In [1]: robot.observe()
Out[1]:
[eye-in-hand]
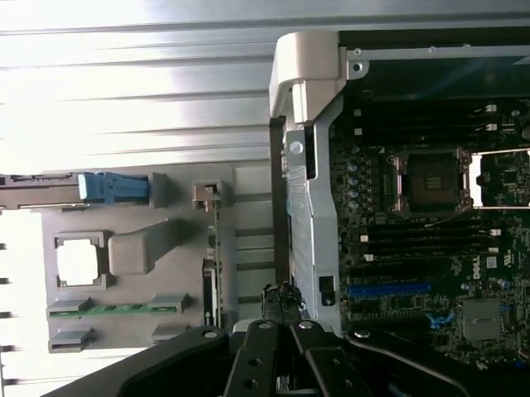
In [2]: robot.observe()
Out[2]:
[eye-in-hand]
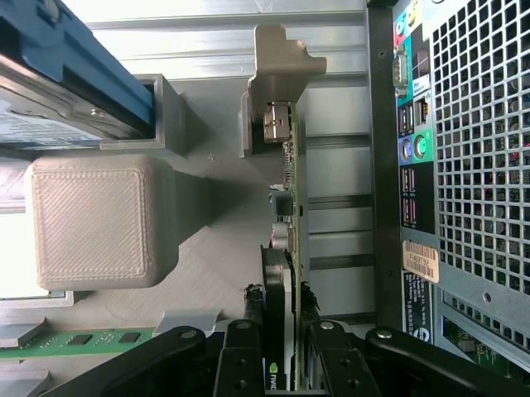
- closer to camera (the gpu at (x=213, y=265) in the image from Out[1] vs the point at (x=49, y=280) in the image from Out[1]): The gpu at (x=213, y=265) in the image from Out[1]
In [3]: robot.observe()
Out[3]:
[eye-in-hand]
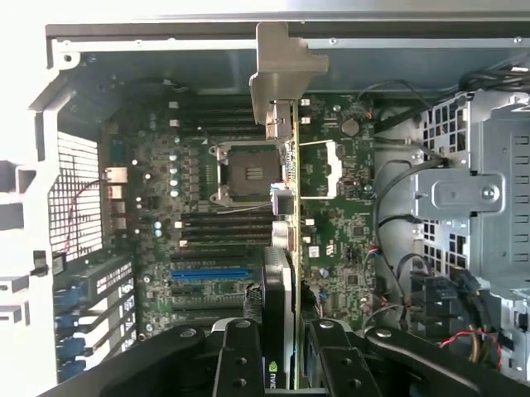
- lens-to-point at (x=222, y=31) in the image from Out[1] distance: 368 millimetres
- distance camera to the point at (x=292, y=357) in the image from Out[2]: 129 millimetres
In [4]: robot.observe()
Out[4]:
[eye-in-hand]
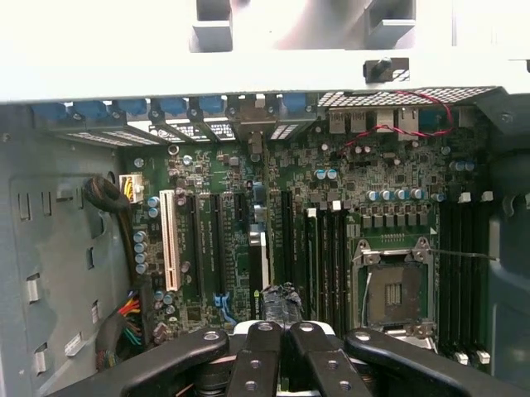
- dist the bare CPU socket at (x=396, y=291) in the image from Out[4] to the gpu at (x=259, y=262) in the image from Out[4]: 152 millimetres
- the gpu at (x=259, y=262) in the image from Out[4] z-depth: 221 millimetres
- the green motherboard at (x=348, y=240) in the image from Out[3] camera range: 389 millimetres
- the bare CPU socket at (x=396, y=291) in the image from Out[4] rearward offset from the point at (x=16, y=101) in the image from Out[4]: 167 millimetres
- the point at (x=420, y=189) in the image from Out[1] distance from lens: 361 millimetres
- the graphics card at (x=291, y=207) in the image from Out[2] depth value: 141 millimetres
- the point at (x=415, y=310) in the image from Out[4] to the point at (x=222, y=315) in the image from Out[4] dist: 178 millimetres
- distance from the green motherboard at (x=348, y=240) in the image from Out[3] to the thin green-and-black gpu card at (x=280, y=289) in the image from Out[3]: 279 millimetres
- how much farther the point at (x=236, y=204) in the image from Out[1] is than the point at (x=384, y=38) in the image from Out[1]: 170 millimetres
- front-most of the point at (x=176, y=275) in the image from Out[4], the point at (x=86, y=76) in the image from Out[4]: The point at (x=86, y=76) in the image from Out[4]
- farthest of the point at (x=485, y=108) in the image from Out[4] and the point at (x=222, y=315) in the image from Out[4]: The point at (x=222, y=315) in the image from Out[4]
